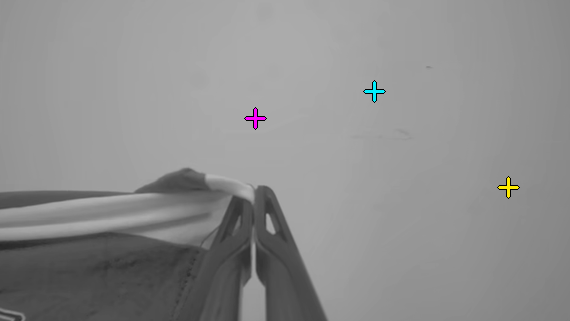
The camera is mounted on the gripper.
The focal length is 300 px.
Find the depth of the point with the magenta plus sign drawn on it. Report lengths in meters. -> Approximately 0.493 m
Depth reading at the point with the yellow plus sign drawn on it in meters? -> Approximately 0.460 m
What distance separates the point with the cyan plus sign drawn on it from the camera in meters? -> Approximately 0.490 m
